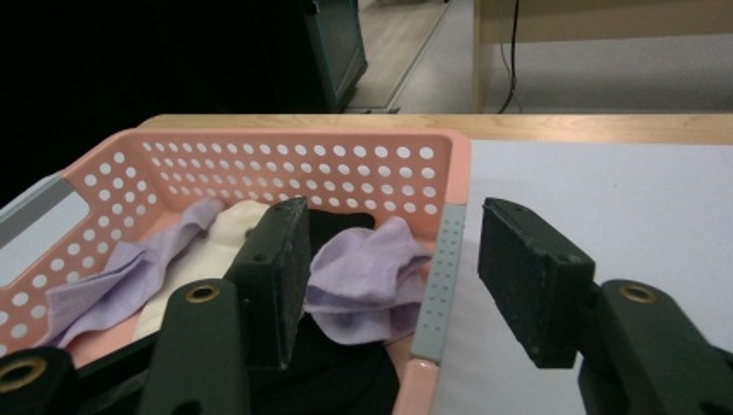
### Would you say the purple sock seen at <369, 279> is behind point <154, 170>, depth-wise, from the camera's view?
no

